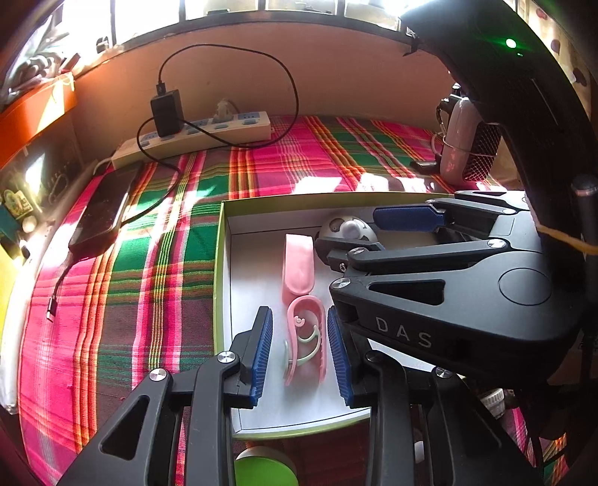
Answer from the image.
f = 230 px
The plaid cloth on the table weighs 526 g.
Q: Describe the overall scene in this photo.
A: A table covered with a bright plaid cloth holds a shallow box containing a pink object, with black gripper jaws with blue pads reaching in from the bottom. Another black gripper arm marked "DAS" extends in from the right. At the back are a power strip, a plugged-in adapter and a cable, with windows above.
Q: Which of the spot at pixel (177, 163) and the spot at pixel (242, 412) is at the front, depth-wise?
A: spot at pixel (242, 412)
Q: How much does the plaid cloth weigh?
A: 526 g
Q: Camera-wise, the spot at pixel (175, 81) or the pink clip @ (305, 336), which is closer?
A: pink clip @ (305, 336)
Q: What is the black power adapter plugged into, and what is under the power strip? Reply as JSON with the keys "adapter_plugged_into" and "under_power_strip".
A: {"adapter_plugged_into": "white power strip", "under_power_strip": "plaid tablecloth"}
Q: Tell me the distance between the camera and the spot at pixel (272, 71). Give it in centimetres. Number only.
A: 31.0
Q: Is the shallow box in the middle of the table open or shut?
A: The box is open, with its white inside showing.
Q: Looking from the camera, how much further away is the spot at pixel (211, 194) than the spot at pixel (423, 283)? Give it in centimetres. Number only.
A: 15.4
